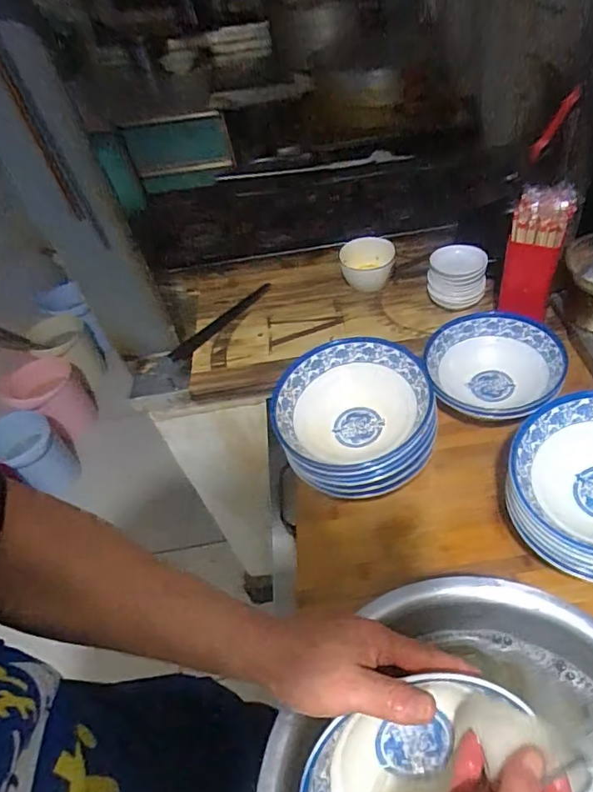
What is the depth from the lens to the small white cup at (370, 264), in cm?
93.7
